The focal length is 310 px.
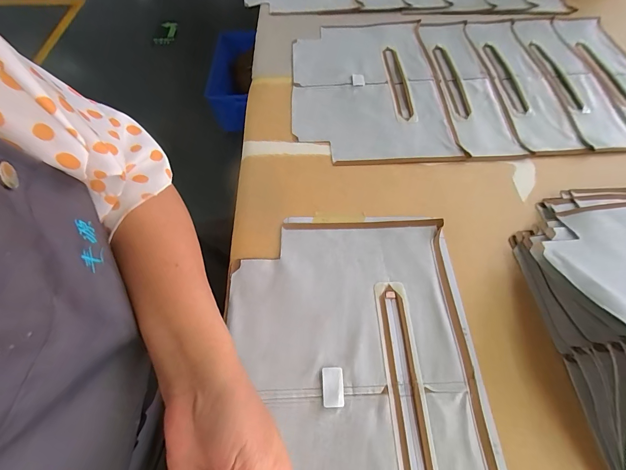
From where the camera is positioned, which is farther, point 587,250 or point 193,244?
point 587,250

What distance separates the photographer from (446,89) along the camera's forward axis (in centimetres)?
50.9

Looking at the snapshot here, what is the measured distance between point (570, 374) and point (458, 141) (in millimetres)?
306

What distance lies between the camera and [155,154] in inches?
11.76

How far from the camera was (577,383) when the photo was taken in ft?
0.956

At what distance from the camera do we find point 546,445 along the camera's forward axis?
0.901 ft

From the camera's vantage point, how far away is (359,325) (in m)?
0.321

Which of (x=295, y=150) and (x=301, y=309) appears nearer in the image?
(x=301, y=309)

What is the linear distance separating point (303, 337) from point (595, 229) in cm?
34.2

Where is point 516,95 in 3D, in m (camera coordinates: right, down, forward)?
(0.322, -0.221, 0.492)

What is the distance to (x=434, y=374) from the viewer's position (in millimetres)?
293

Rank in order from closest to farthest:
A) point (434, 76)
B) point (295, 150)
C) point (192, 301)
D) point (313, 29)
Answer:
point (192, 301) → point (295, 150) → point (434, 76) → point (313, 29)

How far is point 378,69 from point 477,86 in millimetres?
160

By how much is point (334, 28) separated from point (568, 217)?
0.506 metres

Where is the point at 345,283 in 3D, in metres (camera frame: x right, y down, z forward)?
(0.036, 0.053, 0.342)

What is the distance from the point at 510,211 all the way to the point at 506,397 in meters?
0.216

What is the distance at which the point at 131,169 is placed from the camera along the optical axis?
0.918ft

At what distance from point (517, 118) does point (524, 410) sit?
40.0 cm

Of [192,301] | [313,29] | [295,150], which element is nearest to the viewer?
[192,301]

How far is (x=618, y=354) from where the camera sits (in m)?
0.263

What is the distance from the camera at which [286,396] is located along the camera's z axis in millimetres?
285

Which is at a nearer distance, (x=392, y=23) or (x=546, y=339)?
(x=546, y=339)

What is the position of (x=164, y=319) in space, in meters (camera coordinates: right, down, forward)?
(-0.114, 0.065, 0.239)
